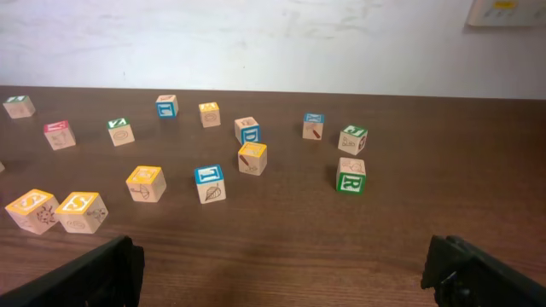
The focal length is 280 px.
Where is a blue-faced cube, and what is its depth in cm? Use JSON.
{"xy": [313, 119], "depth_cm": 43.1}
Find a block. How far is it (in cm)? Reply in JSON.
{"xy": [31, 210], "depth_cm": 27.3}
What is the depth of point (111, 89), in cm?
61.3
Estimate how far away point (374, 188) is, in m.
0.35
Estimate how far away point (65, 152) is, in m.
0.41
